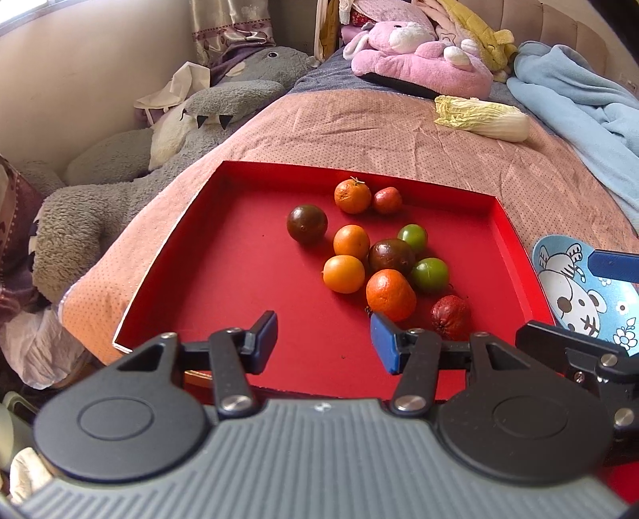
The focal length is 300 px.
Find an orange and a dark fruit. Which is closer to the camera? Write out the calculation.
Orange: at (389, 292), depth: about 20.3 cm
Dark fruit: at (307, 222), depth: about 25.7 cm
Comparison: 20.3 < 25.7
Answer: orange
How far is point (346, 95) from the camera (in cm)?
56.6
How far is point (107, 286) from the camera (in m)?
0.23
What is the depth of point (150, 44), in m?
0.93
